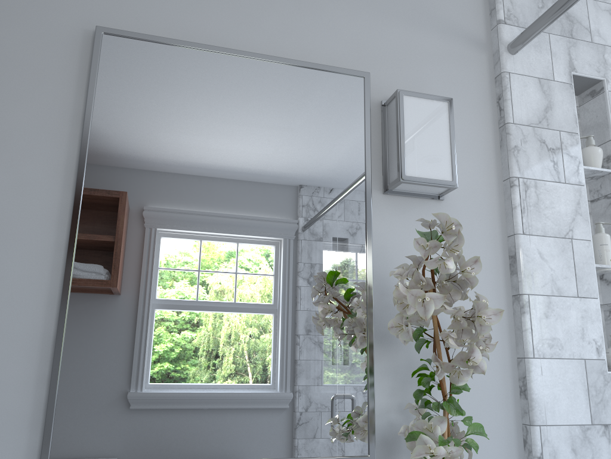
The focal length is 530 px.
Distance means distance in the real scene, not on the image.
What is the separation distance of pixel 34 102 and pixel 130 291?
19.1 inches

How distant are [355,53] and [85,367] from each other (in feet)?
3.41

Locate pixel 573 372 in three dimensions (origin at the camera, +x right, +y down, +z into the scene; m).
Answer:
(1.98, 1.06, 3.92)

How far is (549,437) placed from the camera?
3.76m

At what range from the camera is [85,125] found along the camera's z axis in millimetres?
1183

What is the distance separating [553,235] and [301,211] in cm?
393

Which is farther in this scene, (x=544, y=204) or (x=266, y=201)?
(x=544, y=204)

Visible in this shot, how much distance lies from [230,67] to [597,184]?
427 cm

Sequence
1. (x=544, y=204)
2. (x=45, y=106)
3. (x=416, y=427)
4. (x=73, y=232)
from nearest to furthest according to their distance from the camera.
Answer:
(x=416, y=427) → (x=73, y=232) → (x=45, y=106) → (x=544, y=204)

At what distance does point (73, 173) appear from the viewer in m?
1.18

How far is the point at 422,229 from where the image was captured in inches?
54.7

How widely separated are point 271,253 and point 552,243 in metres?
3.97

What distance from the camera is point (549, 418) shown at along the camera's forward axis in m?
3.84

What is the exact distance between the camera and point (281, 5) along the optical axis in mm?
1433

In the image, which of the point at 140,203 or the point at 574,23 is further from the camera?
the point at 574,23

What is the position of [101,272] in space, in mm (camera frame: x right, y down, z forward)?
(-433, 91, 1124)

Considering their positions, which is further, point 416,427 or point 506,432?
point 506,432

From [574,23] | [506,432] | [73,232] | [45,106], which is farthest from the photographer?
[574,23]

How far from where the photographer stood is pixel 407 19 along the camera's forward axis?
1.54 metres

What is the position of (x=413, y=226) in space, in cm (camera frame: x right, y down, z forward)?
(28, -1, 139)

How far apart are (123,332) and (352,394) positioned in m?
0.52

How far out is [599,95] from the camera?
4819 mm

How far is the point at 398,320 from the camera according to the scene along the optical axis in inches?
42.2
